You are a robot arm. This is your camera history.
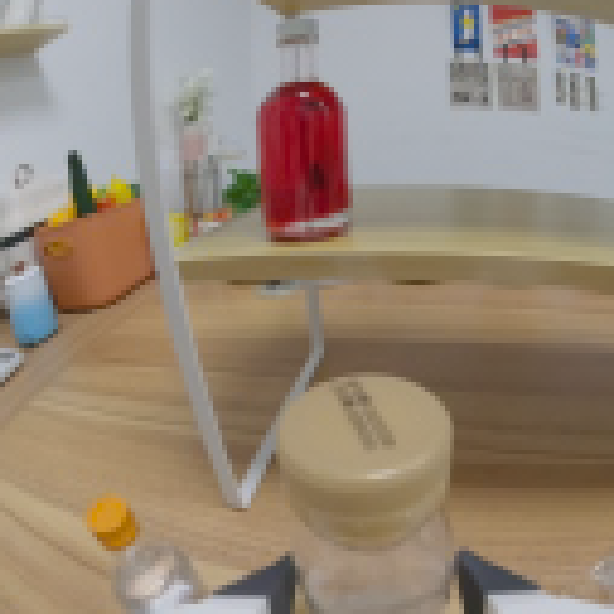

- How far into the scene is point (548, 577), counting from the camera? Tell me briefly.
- Depth: 6.3 inches.
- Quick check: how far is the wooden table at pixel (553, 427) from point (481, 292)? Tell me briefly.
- My estimate is 11.0 inches.
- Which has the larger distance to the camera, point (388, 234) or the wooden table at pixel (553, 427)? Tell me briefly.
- My answer is the wooden table at pixel (553, 427).
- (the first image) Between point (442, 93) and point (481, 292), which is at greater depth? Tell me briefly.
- The farther one is point (442, 93).
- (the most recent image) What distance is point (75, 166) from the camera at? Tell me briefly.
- I'd estimate 20.8 inches.
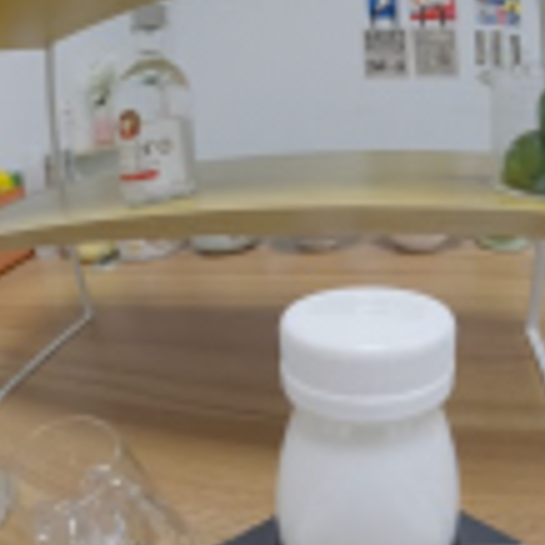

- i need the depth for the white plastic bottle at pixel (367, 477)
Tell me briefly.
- Around 3.3 inches.
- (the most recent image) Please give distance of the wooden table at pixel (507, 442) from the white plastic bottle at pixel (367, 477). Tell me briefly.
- Best guess: 7.9 inches.
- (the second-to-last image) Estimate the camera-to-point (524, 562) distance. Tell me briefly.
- Approximately 6.8 inches.
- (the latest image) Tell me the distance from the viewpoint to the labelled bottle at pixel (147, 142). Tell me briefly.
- It's roughly 7.3 inches from the lens.
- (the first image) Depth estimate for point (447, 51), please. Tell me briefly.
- Looks like 62.2 inches.
